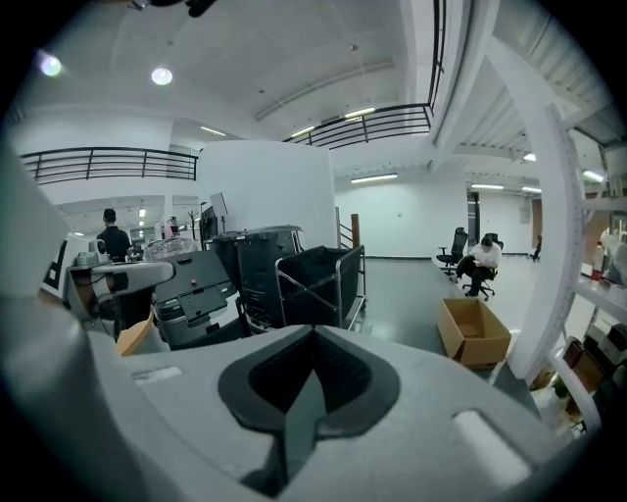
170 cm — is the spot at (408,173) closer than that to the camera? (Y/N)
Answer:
N
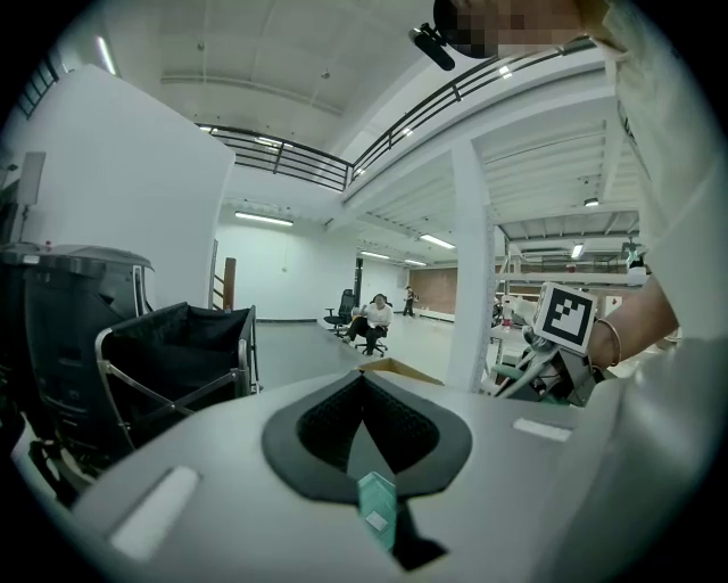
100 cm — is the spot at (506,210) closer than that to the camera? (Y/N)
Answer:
N
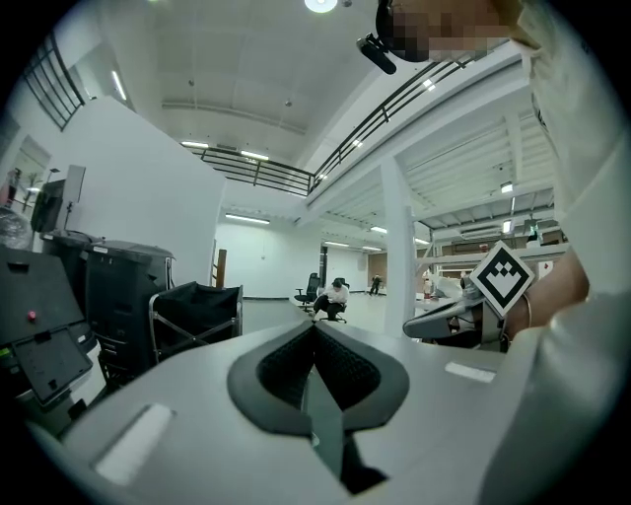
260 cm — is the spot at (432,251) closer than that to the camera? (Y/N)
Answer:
Y
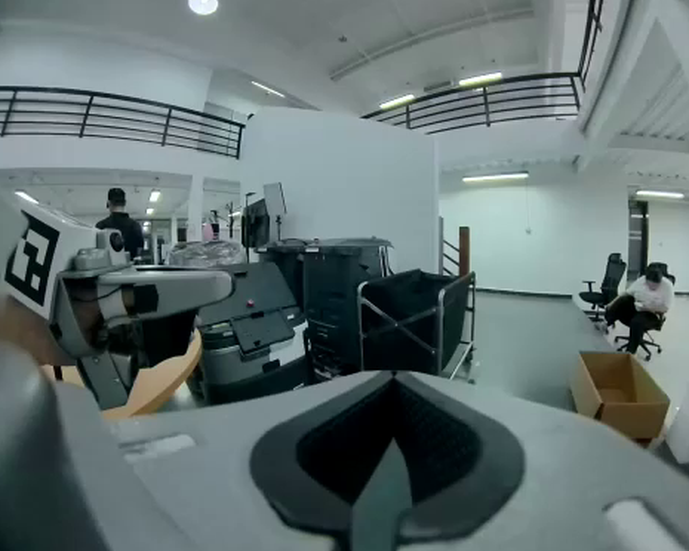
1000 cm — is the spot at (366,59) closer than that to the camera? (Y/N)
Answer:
Y
